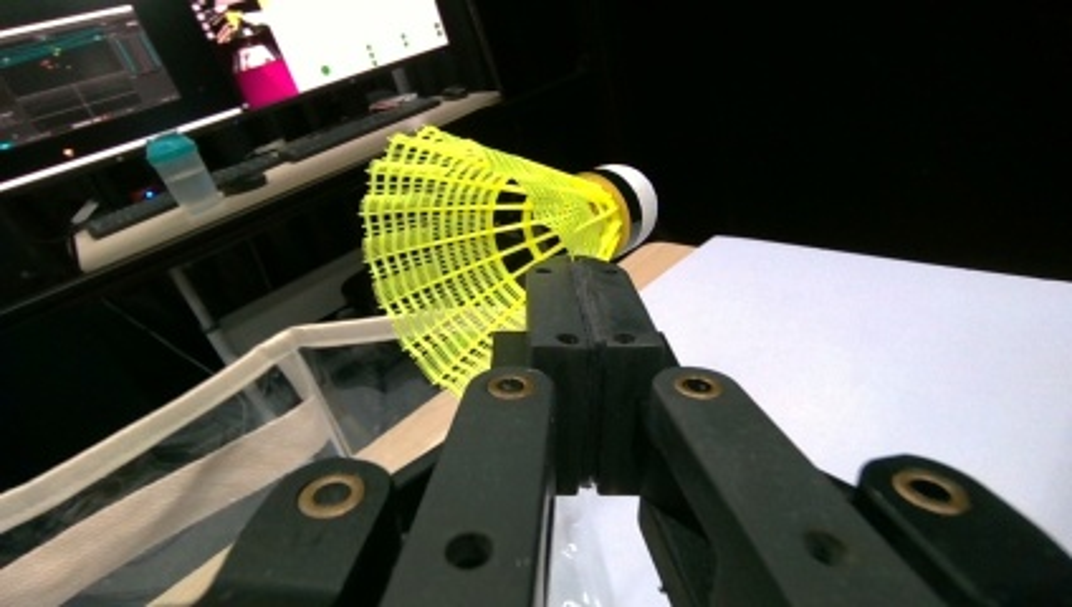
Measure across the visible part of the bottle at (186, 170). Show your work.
Real span ≈ 8.1 cm
Endpoints: (164, 182), (202, 162)
Span in pixels = √((202 - 164)² + (182 - 162)²) = 43 px
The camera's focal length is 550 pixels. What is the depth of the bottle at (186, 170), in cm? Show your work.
Distance = focal length · real span / span in pixels = 550 · 8.1 / 43 = 103.6 cm
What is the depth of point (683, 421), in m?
0.068
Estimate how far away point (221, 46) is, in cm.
133.1
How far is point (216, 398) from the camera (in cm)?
21.5
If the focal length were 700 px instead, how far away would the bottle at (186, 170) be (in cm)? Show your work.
Distance = focal length · real span / span in pixels = 700 · 8.1 / 43 = 131.9 cm
